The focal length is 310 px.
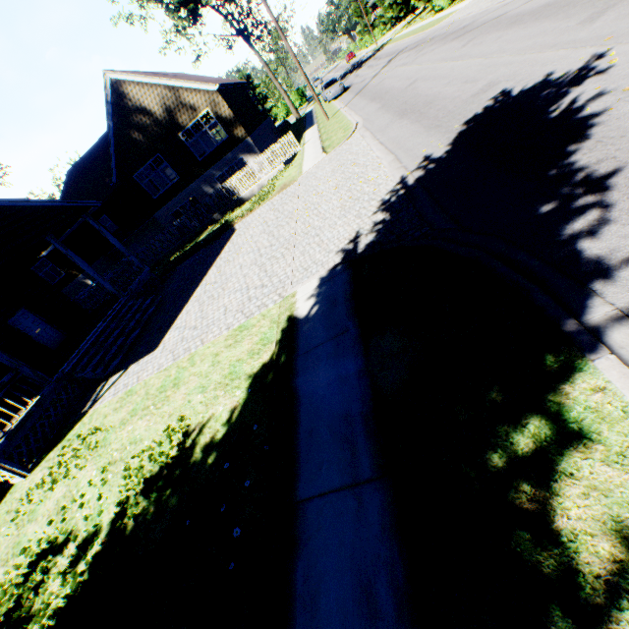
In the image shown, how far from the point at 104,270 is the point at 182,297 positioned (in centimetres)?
2486

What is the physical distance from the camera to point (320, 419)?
390cm

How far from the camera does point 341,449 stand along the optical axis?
11.3 feet

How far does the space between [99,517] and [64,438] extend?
200 inches

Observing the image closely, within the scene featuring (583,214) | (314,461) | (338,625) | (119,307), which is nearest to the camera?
(338,625)

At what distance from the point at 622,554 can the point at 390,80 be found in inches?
956

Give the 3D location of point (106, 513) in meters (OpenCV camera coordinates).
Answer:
(-3.52, 3.37, 5.32)

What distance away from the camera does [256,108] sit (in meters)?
30.0

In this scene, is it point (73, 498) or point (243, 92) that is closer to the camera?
point (73, 498)

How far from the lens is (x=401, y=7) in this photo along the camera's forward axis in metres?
44.4

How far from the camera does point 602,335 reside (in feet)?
9.29

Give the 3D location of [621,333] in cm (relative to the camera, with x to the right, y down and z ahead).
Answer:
(269, 17, 275)

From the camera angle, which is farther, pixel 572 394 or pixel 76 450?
pixel 76 450

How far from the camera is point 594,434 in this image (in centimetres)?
230

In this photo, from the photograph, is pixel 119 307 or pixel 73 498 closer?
pixel 73 498

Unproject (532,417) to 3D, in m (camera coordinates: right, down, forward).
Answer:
(1.80, 0.85, 2.60)

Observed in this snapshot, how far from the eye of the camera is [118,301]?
47.3 feet

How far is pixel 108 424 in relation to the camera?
26.0 ft

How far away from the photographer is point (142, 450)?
5.97 m

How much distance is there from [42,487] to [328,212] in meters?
9.98

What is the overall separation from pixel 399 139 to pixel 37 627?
13275 millimetres

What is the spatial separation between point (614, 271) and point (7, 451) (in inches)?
519

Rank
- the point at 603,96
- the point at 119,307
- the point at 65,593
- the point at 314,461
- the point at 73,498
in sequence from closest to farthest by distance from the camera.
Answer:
the point at 314,461
the point at 65,593
the point at 603,96
the point at 73,498
the point at 119,307
